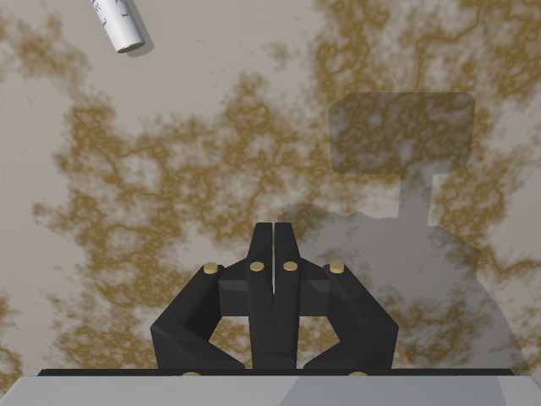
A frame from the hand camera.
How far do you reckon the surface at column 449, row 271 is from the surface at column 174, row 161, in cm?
About 19.3 cm.
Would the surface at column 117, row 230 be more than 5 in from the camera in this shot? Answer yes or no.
Yes.
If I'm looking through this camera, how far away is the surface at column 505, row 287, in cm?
About 21.6 cm.
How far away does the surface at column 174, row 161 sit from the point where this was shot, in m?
About 0.179 m.
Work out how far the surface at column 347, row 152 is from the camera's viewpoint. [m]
About 0.177 m.
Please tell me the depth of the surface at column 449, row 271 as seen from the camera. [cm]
About 21.0 cm.
